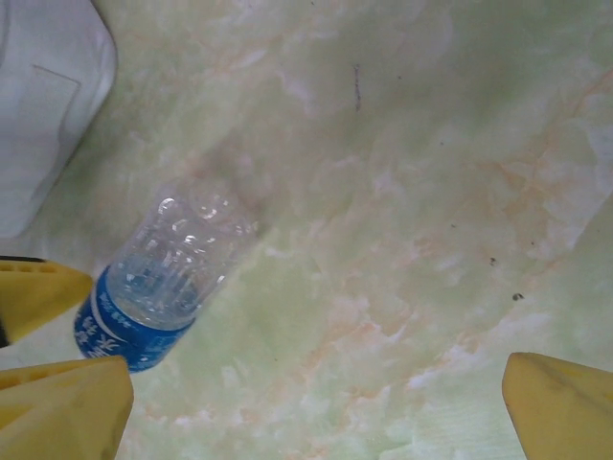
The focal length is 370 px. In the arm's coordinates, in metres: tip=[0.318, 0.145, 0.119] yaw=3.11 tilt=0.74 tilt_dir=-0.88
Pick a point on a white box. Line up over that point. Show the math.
White box: pixel (43, 105)
Going straight down, the gripper lands at: (427, 319)
Offset right in the image ≈ -0.274 m
Offset up in the image ≈ 0.159 m
Image right, in the arm's axes = (cos(yaw), sin(yaw)) = (cos(3.11), sin(3.11)) = (-1.000, 0.032)
Image up, in the arm's axes = (-sin(yaw), cos(yaw)) = (-0.032, -1.000)
Move = offset right × image right + offset up × image up = -0.274 × (-1.000, 0.032) + 0.159 × (-0.032, -1.000) = (0.269, -0.168) m
New position = tip + move = (0.318, 0.145) + (0.269, -0.168) = (0.587, -0.023) m
Length of the move = √(0.269² + (-0.168)²) = 0.317 m
Lined up before the move (within 0.02 m)? 0.317 ≥ 0.02, so no
